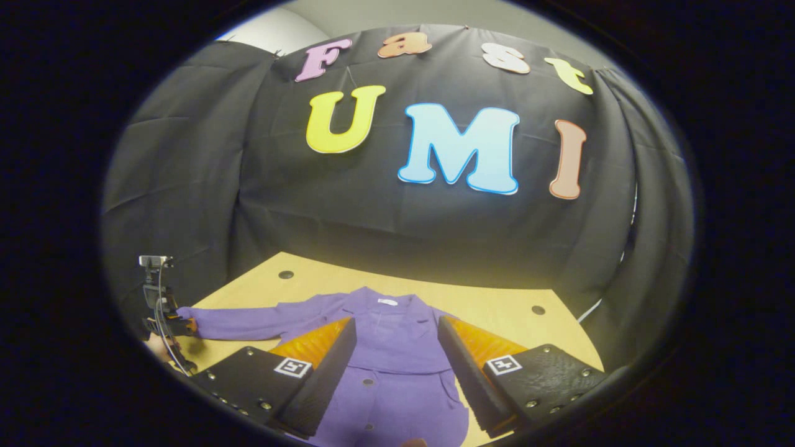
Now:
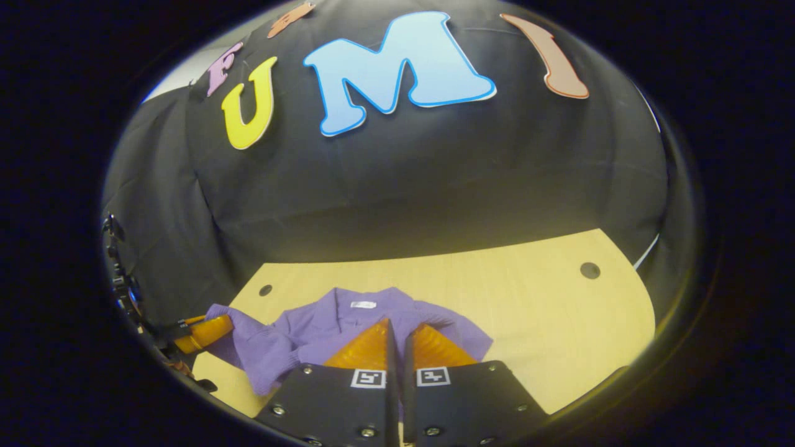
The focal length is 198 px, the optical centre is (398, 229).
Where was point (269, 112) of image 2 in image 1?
[361, 137]
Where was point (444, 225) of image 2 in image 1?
[450, 263]
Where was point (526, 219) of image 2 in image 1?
[503, 271]
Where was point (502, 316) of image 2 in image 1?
[479, 325]
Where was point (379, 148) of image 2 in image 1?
[433, 202]
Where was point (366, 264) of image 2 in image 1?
[382, 277]
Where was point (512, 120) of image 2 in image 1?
[517, 209]
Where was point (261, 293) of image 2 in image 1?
[280, 276]
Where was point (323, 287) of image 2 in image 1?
[350, 284]
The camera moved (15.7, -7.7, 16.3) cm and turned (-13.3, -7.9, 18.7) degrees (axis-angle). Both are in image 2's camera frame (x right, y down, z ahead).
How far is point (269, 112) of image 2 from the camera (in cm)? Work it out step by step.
In image 1: (361, 137)
Lens distortion: too large to triangulate
Depth ≈ 33.9 cm
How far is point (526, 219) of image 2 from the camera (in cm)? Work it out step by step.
In image 1: (503, 271)
Lens distortion: too large to triangulate
Depth ≈ 37.1 cm
